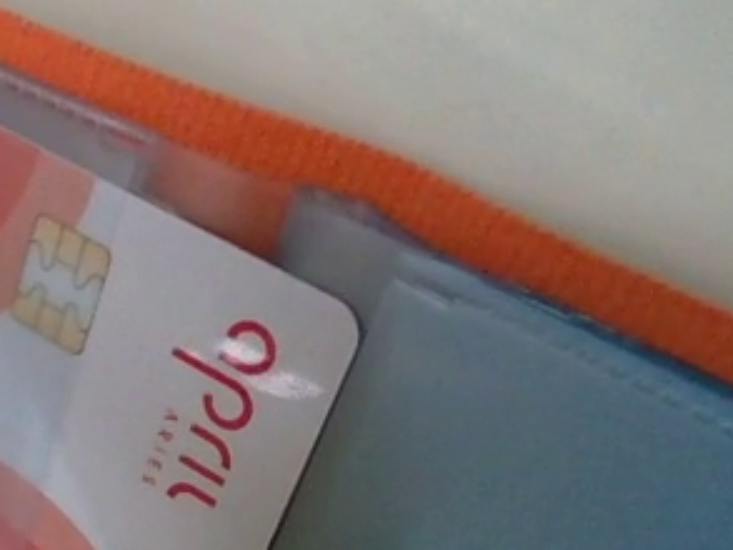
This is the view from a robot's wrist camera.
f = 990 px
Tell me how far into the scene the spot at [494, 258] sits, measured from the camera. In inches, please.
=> 3.2
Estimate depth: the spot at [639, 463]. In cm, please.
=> 7.4
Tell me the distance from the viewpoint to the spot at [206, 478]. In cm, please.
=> 8.6
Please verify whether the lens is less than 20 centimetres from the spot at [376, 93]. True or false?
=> true
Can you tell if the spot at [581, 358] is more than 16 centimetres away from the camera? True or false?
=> false
